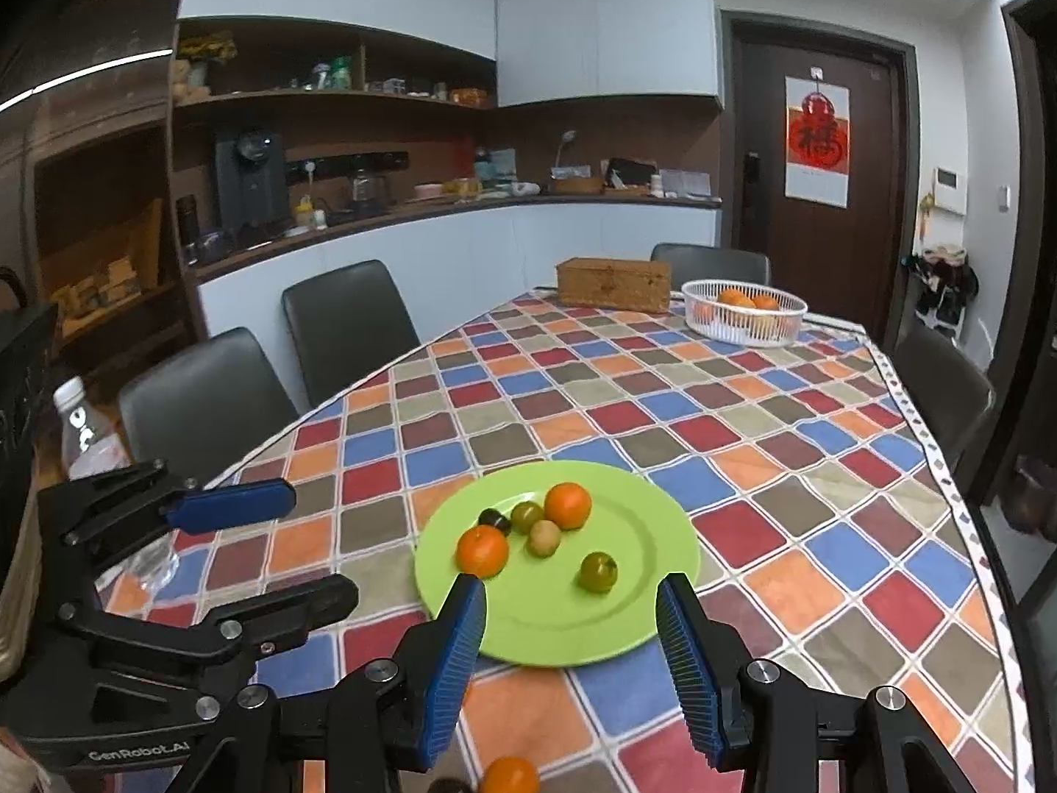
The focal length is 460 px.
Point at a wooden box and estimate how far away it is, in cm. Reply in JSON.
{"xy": [586, 282], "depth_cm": 96.4}
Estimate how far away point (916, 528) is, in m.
0.36
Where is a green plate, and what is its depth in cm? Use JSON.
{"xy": [541, 621], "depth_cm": 30.1}
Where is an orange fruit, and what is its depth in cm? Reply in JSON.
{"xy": [566, 505], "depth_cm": 36.8}
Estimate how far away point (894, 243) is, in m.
1.66
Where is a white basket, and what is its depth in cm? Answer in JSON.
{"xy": [721, 321], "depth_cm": 80.6}
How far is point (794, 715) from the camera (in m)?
0.06
